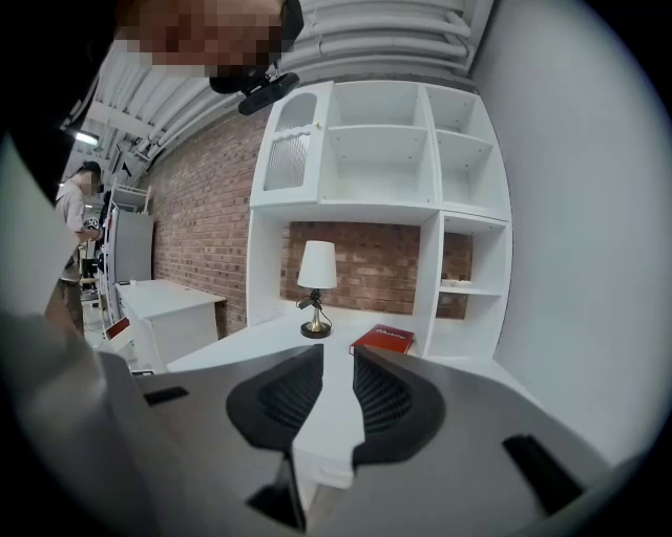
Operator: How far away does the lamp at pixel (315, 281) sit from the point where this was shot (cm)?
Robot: Looks like 55.7 cm.
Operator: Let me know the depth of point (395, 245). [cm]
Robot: Roughly 76.2 cm from the viewpoint.
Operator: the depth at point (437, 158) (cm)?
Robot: About 43.2 cm.
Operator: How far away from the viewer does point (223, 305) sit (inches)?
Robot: 40.2 in.
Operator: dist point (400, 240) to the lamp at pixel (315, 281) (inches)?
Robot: That's roughly 18.7 in.
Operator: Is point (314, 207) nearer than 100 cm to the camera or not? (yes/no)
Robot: Yes
